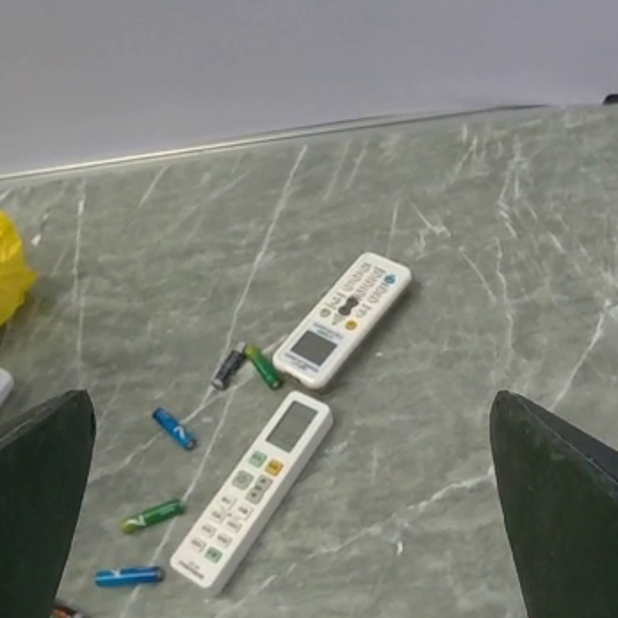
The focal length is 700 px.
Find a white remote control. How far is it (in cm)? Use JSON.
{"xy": [260, 478], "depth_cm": 47.8}
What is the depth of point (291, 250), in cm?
63.4
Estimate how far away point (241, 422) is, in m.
0.531
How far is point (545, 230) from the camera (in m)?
0.597
